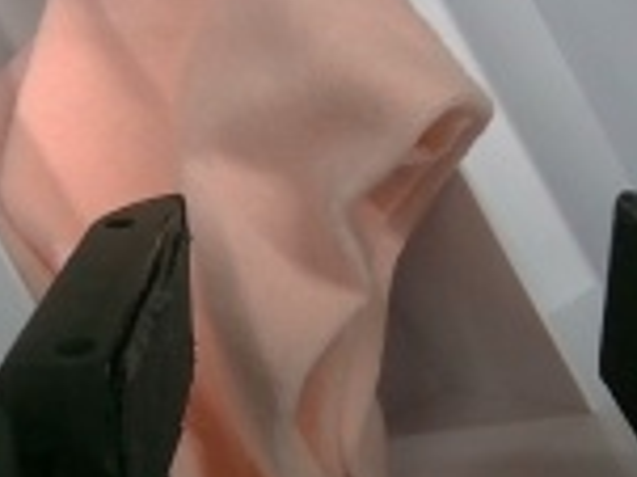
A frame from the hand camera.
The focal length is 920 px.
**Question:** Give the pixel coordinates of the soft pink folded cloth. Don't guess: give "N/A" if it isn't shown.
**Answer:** 246,137

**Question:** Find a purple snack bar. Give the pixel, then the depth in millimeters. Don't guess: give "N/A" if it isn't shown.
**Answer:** N/A

